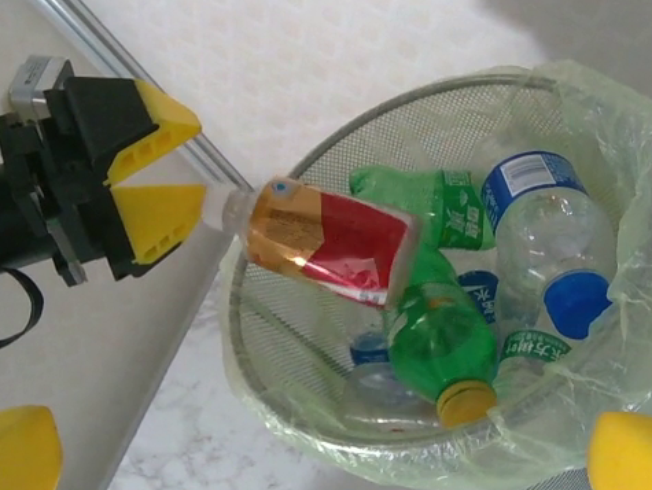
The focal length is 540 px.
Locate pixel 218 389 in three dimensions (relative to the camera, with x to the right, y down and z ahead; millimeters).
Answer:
(-144, 193, 728)

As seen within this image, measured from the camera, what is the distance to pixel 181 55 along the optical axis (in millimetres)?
762

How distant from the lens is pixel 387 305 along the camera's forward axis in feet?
0.97

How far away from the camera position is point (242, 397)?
312mm

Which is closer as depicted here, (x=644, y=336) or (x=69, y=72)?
(x=644, y=336)

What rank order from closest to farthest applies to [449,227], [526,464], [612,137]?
[526,464]
[612,137]
[449,227]

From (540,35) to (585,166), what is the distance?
0.29m

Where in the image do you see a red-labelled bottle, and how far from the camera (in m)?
(328, 240), 0.298 m

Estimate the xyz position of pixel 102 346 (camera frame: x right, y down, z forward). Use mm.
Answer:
(-334, 151, 803)

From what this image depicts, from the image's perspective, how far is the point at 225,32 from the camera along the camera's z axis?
2.262 feet

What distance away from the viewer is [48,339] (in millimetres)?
740

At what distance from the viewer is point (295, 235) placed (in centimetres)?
30.5

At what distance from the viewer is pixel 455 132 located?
15.94 inches

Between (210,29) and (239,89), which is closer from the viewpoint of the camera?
(210,29)

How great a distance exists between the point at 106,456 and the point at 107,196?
0.64 metres

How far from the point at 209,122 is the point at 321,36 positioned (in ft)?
1.02

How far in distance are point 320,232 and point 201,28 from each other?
51.4 cm

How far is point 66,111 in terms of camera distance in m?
0.27
